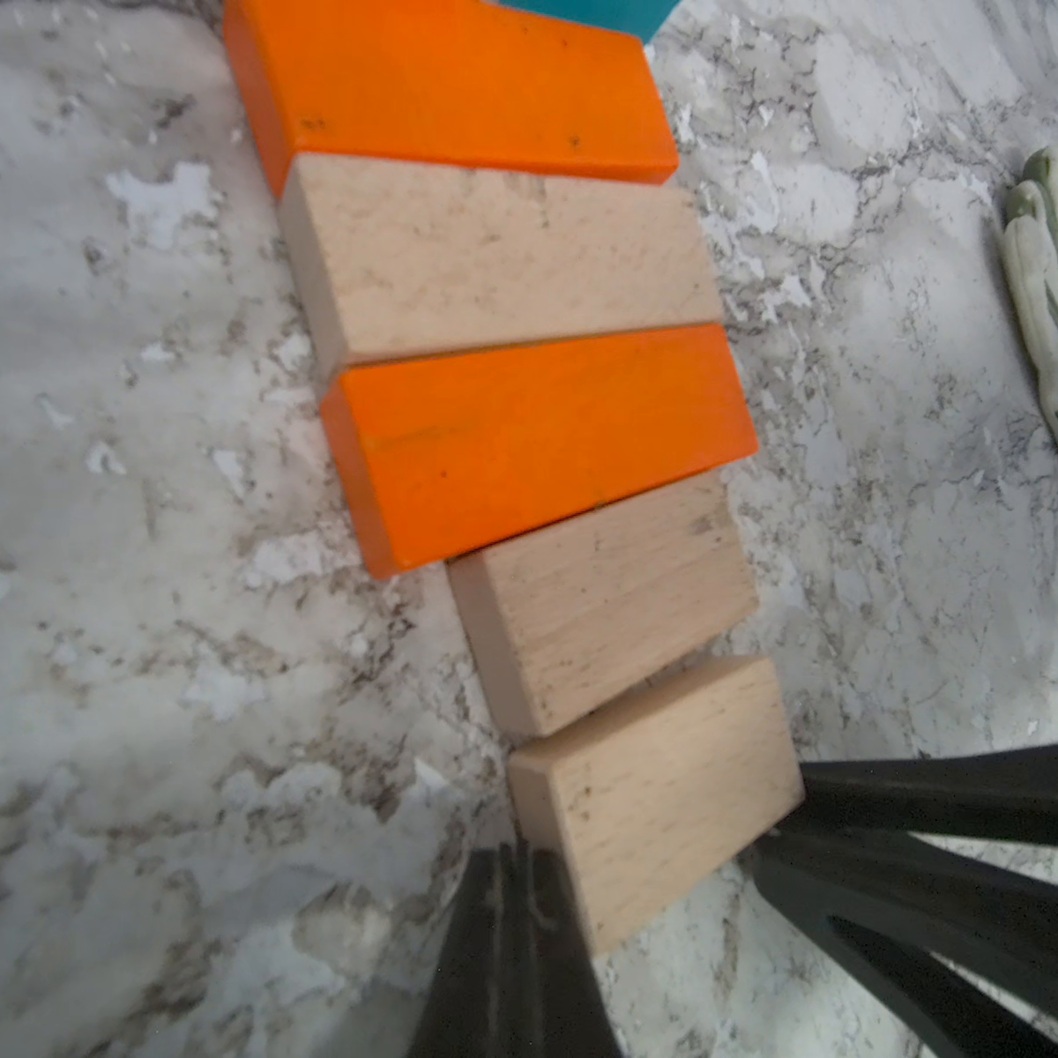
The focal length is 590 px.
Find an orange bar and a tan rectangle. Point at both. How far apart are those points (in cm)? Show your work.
Orange bar: pixel (489, 443), depth ≈ 9.5 cm
Tan rectangle: pixel (660, 784), depth ≈ 10.1 cm
Difference across the image ≈ 6.1 cm
Depth difference = 10.1 - 9.5 = 0.6 cm
Distance = √(difference across the image² + depth difference²) = √(6.1² + 0.6²) = 6.1 cm
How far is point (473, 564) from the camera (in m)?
0.096
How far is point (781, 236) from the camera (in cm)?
17.6
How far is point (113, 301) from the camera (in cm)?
8.3
